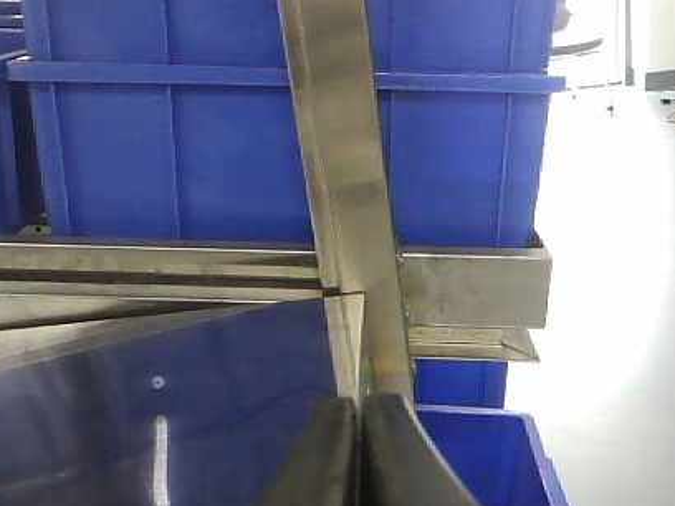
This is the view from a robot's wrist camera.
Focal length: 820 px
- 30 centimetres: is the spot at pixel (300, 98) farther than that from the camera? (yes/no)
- Yes.
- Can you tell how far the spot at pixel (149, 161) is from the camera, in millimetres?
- It's roughly 750 millimetres from the lens.
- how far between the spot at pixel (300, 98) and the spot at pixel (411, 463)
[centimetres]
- Somewhere around 55.9 centimetres.
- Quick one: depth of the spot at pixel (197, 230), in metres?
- 0.767 metres.
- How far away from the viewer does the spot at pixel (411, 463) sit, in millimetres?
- 96 millimetres from the camera.
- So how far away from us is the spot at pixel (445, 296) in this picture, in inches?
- I'd say 29.3 inches.
